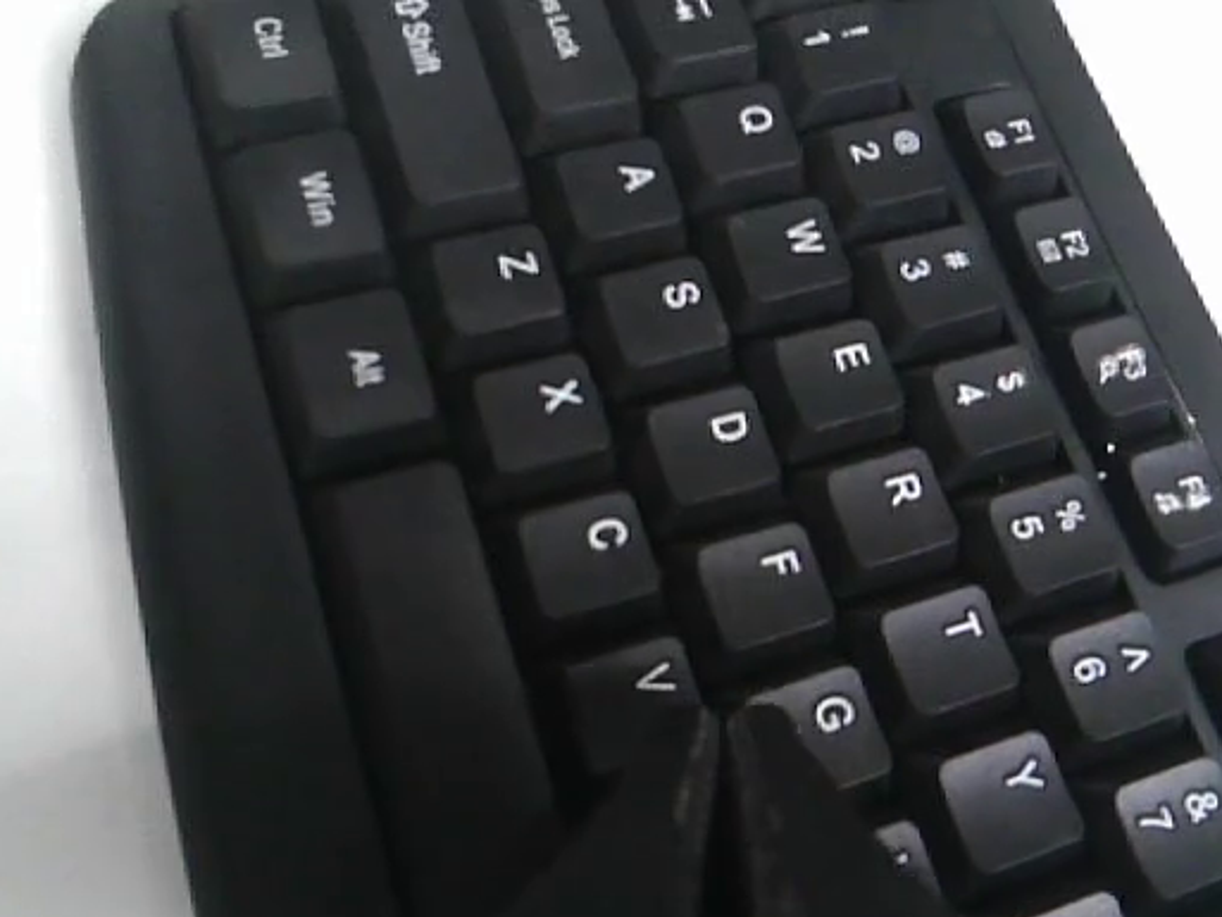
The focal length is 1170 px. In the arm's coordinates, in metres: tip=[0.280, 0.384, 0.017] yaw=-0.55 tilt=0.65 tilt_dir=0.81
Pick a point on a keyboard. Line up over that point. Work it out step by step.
Keyboard: at (732, 429)
Spot straight below the gripper: (701, 854)
Offset right in the picture ≈ 0.004 m
Offset up in the picture ≈ 0.051 m
Picture right, in the arm's axes = (cos(yaw), sin(yaw)) = (cos(-0.55), sin(-0.55)) = (0.853, -0.523)
Picture up, in the arm's axes = (-sin(yaw), cos(yaw)) = (0.523, 0.853)
Move = offset right × picture right + offset up × picture up = 0.004 × (0.853, -0.523) + 0.051 × (0.523, 0.853) = (0.030, 0.041) m
Target = tip + move = (0.280, 0.384) + (0.030, 0.041) = (0.310, 0.425) m
Length of the move = √(0.030² + 0.041²) = 0.051 m
Lined up before the move (within 0.02 m)? 0.051 ≥ 0.02, so no
